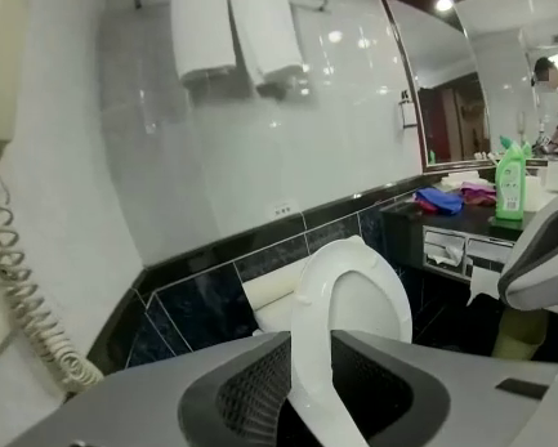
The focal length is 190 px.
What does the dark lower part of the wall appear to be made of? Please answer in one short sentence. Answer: It appears to be made of glossy tiles.
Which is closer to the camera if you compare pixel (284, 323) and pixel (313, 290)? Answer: Pixel (313, 290)
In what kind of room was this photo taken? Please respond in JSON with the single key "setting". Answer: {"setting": "bathroom"}
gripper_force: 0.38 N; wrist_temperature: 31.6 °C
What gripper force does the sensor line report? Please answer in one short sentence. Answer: The reported gripper force is 0.38 N.
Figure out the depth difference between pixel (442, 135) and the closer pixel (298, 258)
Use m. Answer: 0.175 metres
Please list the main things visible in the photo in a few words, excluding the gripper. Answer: Toilet, white towels, green bottle, coiled cord, mirror, colourful cloths
